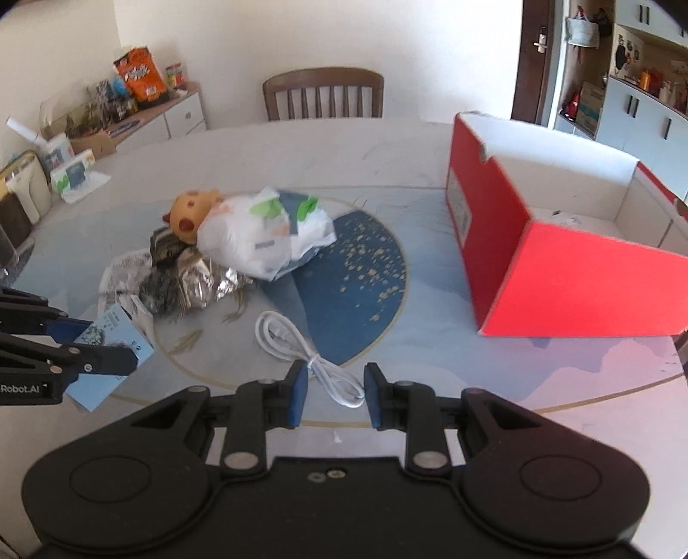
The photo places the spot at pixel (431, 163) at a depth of 0.43 metres.
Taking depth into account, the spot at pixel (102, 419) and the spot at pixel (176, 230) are 0.17 metres apart.
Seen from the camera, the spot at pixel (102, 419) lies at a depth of 0.19 metres.
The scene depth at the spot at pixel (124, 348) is 0.17 metres.
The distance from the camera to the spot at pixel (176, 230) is 0.25 metres.
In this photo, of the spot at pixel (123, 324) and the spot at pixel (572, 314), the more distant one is the spot at pixel (572, 314).
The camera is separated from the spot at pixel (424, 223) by 0.33 metres.
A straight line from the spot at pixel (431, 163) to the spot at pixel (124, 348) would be 0.44 metres long.
